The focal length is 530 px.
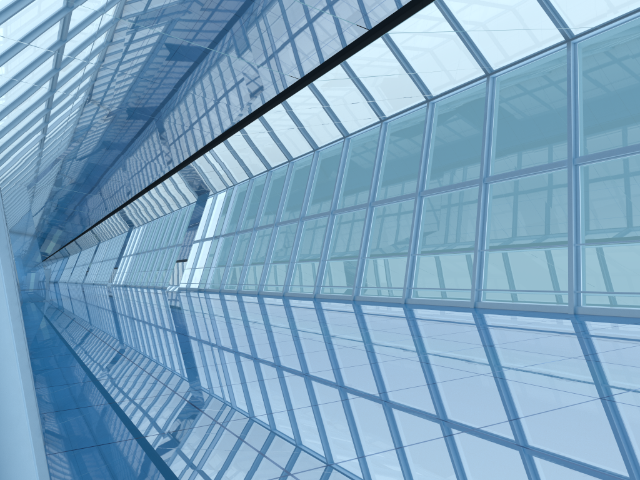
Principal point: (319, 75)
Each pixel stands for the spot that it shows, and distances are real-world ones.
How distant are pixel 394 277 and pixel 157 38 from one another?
37454mm

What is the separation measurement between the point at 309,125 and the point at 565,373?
896 centimetres

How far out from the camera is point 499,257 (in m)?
47.7

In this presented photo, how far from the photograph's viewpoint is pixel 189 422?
304cm

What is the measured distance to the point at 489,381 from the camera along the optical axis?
12.1 feet

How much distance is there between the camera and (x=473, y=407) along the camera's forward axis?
3078 millimetres

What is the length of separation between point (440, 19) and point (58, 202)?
2285cm

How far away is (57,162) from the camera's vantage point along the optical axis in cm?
1620

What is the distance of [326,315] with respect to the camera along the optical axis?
8995mm

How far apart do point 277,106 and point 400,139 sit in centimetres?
3905

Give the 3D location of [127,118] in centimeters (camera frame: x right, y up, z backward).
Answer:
(-409, -92, -1123)

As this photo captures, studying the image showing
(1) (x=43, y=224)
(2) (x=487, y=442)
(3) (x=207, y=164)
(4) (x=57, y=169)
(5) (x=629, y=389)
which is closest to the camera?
(2) (x=487, y=442)

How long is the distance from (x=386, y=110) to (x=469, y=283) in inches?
1497

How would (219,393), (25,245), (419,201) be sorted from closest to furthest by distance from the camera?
(219,393), (419,201), (25,245)

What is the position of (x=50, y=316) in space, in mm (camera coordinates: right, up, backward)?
(-6055, -5434, -11908)

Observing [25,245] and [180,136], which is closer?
[180,136]

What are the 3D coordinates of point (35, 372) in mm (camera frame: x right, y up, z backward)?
(-2640, -2761, -4918)

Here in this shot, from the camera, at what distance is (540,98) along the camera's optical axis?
184ft

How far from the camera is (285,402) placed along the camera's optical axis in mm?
3379

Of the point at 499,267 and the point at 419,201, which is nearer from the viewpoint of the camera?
the point at 419,201

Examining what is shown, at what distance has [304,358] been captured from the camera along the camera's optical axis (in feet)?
16.3

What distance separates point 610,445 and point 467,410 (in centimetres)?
83
